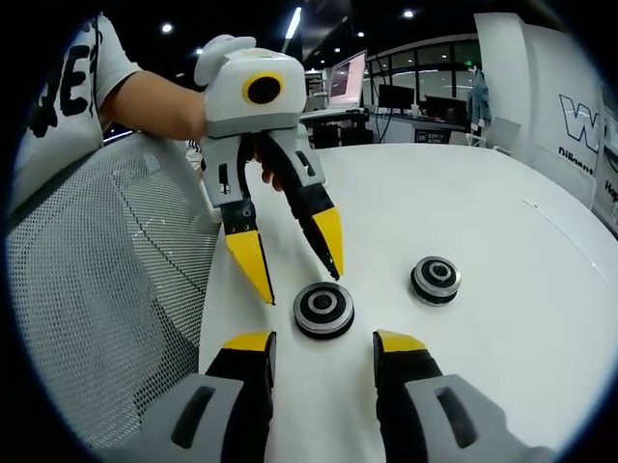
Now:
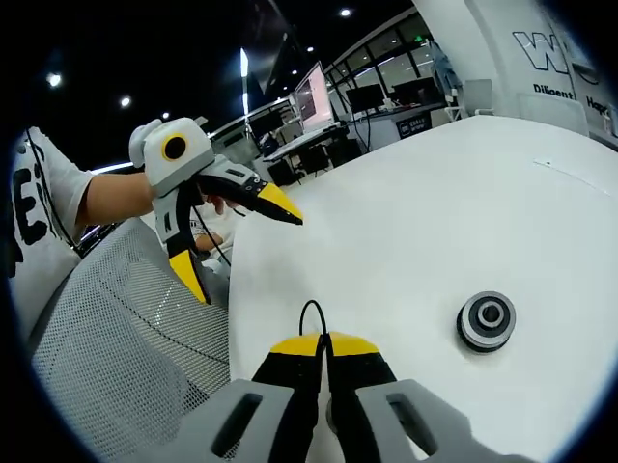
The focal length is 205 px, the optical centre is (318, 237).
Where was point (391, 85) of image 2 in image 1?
[425, 94]
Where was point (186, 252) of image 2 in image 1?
moved
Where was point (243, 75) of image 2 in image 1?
[288, 37]
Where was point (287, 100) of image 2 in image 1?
[320, 74]
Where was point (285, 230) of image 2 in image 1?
hidden
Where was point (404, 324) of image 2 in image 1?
[369, 264]
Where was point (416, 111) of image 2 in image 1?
[438, 126]
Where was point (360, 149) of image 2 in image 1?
[373, 141]
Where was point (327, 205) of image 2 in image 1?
[330, 172]
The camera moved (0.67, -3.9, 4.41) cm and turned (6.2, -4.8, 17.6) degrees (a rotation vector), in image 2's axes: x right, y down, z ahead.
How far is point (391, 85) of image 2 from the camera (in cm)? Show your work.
Same point in image 1: (425, 94)
Lens distortion: too large to triangulate
Depth: about 262.5 cm
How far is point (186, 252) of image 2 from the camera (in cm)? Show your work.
Same point in image 1: it moved, so can't triangulate
Depth: about 14.1 cm
